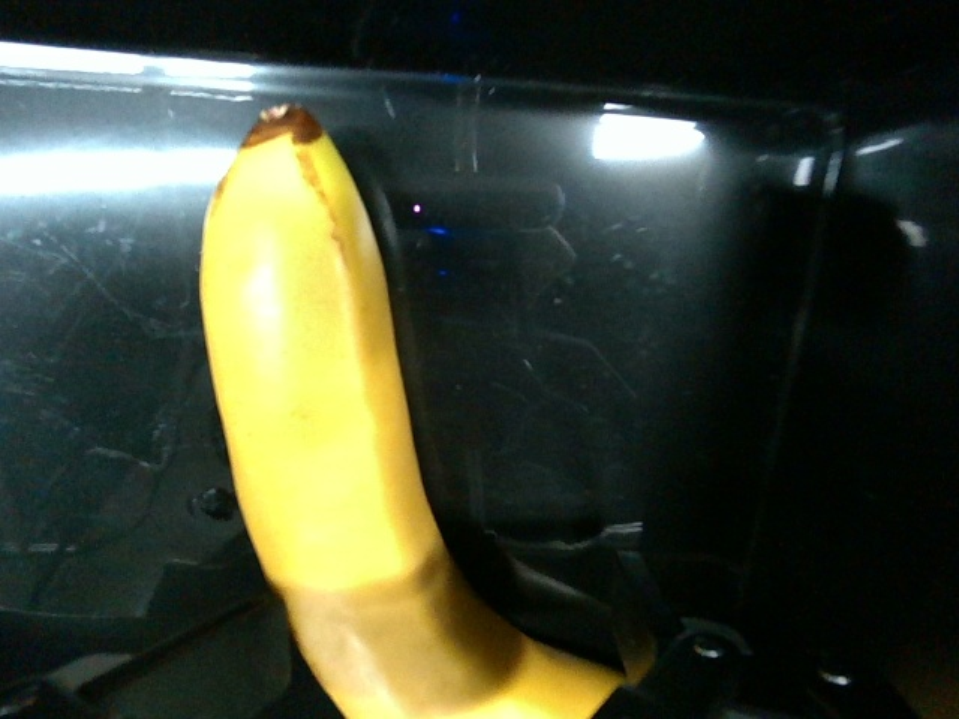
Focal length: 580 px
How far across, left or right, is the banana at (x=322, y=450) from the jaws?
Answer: 2.1 cm to the left
